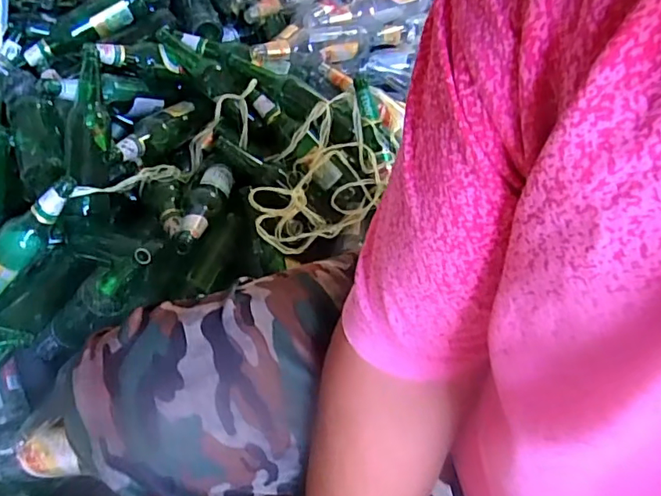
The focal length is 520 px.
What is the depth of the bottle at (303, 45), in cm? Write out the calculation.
Edges: (252, 48), (367, 48)
True size ≈ 22.3 cm
Size in pixels = 367 − 252 = 115 px
Depth = focal length × true size ÷ size in pixels = 520 × 22.3 ÷ 115 = 100.8 cm
